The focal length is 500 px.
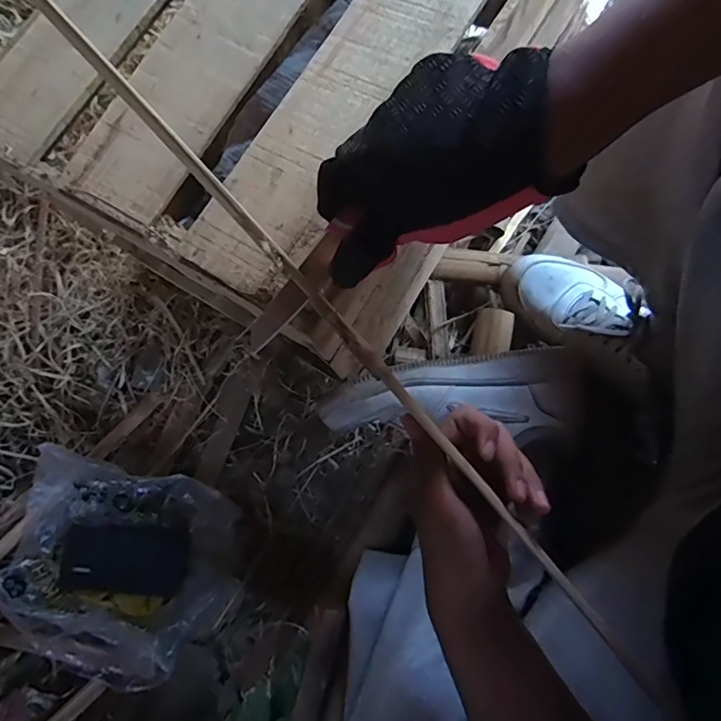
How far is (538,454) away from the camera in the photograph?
0.521 meters

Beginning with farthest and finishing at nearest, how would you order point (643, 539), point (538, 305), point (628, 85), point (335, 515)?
point (335, 515) > point (538, 305) > point (643, 539) > point (628, 85)

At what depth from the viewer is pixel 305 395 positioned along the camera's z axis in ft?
2.286

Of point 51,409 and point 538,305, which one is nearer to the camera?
point 538,305

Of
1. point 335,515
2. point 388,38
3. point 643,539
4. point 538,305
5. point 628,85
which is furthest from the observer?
point 335,515

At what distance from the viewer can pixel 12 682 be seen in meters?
0.649

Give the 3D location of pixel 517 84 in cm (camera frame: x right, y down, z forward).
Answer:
(7.6, -13.3, 23.7)

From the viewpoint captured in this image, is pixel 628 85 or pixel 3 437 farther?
pixel 3 437

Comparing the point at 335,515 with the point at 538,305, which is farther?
the point at 335,515

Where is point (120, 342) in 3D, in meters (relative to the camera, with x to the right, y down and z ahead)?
(-0.352, -0.026, 0.719)

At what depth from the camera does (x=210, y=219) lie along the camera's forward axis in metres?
0.350

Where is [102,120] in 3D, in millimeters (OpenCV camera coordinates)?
(-201, -187, 373)

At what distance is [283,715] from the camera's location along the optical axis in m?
0.578

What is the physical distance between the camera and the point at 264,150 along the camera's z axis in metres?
0.357

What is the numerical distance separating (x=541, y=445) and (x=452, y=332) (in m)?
0.239

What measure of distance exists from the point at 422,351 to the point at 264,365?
21.5 cm

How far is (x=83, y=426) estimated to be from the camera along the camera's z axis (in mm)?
727

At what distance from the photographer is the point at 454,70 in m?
0.253

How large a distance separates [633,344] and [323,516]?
0.432 metres

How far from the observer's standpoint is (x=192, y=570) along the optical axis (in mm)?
674

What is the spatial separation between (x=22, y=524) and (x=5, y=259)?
0.370 m

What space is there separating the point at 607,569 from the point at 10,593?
27.53 inches

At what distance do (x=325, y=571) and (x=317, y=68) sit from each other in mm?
597
